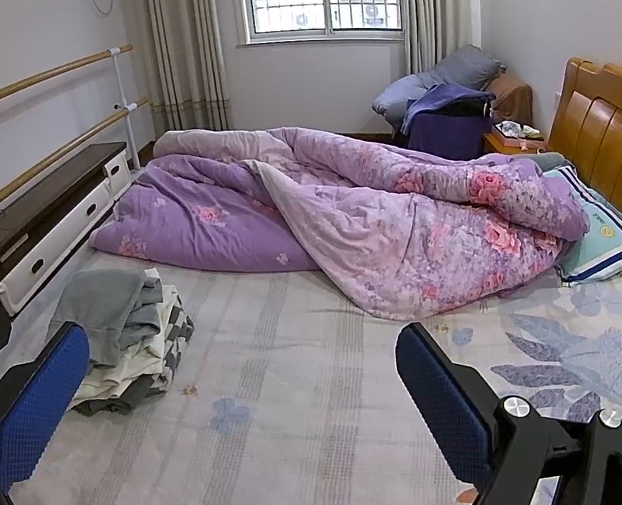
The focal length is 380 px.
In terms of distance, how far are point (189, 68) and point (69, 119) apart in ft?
4.029

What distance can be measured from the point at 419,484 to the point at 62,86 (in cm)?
304.3

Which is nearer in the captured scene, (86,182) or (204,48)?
(86,182)

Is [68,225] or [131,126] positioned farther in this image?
[131,126]

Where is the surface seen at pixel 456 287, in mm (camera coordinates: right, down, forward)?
(388, 96, 964)

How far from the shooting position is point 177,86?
314.1 centimetres

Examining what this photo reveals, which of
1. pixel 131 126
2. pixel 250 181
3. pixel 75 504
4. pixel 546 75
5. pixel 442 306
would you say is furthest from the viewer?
pixel 131 126

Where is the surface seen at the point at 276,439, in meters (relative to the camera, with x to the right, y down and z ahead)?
(-0.057, 0.380, 0.710)

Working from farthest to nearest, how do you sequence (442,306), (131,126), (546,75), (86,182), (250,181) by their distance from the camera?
(131,126)
(86,182)
(546,75)
(250,181)
(442,306)

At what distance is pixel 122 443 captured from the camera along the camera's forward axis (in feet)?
2.195

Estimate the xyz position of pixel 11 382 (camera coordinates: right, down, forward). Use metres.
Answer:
(-0.087, 0.043, 0.084)

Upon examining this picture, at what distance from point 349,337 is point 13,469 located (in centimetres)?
89.7

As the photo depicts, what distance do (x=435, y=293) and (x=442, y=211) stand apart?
275mm

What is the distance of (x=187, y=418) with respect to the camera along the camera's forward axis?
74.0 cm

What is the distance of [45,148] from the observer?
6.910 ft

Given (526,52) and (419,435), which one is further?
(526,52)

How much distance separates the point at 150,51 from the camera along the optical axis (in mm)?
2975

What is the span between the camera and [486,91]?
88.27 inches

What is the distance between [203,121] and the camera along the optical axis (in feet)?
10.902

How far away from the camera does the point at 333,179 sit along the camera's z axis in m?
1.509

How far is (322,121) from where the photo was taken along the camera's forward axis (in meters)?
3.297

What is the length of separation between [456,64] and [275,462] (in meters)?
2.843

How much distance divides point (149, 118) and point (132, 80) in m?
0.416
